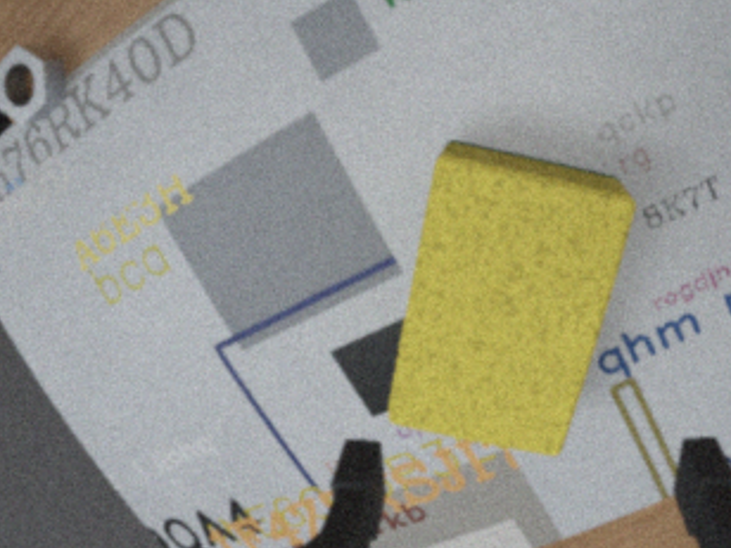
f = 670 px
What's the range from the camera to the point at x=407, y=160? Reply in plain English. Depth: 268 millimetres.
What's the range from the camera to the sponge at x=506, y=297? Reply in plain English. Depth: 237 millimetres.
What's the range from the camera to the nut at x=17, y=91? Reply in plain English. Depth: 288 millimetres.
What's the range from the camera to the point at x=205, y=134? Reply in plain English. Depth: 283 millimetres.
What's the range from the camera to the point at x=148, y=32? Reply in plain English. Depth: 273 millimetres.
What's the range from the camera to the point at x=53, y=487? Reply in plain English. Depth: 592 millimetres.
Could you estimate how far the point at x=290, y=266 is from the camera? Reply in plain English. Roughly 295 millimetres from the viewpoint.
